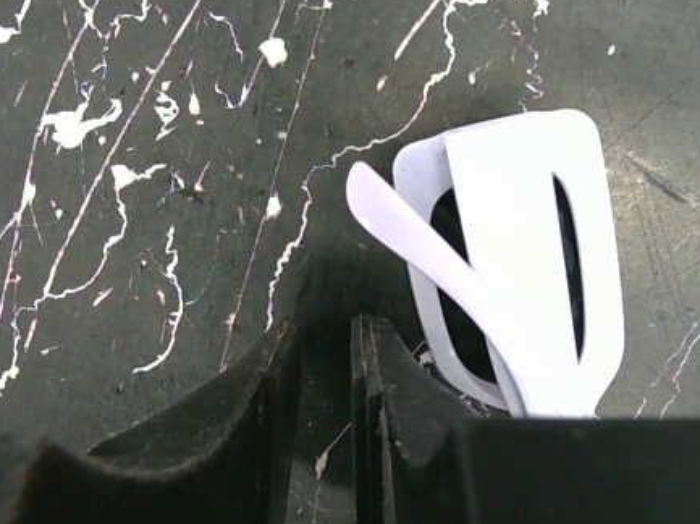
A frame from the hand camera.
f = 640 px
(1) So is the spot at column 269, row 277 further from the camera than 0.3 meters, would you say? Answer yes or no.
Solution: No
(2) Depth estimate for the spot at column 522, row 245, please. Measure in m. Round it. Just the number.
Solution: 0.13
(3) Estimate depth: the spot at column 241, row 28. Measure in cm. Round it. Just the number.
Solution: 15
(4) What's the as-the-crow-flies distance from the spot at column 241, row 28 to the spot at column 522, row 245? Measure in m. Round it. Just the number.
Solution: 0.08
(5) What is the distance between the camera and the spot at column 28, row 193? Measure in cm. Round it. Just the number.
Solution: 16
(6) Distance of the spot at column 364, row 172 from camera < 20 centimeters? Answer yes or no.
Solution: Yes
